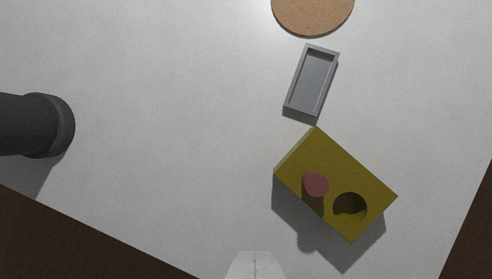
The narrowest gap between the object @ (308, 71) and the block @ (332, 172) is 0.013 m.
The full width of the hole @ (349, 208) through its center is 0.034 m.
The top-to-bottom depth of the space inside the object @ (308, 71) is 0.008 m.
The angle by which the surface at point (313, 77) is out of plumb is 90 degrees.
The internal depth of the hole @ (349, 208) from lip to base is 0.026 m.
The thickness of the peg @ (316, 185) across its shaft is 0.022 m.
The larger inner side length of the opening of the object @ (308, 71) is 0.069 m.
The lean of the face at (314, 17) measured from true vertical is 90 degrees.
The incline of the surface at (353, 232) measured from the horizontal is 0 degrees.
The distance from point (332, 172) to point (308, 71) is 0.124 m.
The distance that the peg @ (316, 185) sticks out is 0.027 m.
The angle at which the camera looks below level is 83 degrees.
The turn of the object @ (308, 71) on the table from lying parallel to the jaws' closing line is 69 degrees.
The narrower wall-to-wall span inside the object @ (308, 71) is 0.033 m.
